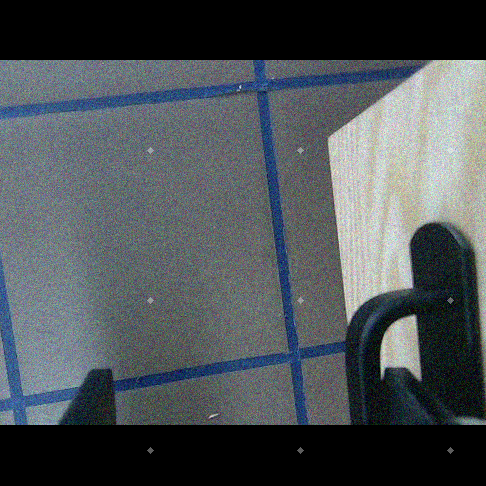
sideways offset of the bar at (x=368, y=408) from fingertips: right 3.7 centimeters
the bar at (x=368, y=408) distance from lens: 13.8 centimeters
